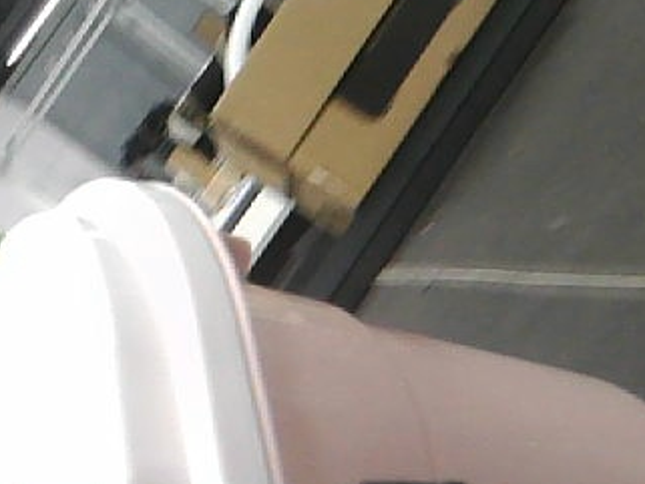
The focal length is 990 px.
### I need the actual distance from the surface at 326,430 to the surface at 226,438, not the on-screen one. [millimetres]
Close to 30 millimetres.

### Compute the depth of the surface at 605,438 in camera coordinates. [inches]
That's 7.1 inches.

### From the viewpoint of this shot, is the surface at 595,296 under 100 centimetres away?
Yes.

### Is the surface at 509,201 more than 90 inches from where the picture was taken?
No.

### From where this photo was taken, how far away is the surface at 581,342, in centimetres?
80.9 centimetres.

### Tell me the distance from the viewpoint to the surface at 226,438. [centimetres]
Looks like 10.2 centimetres.

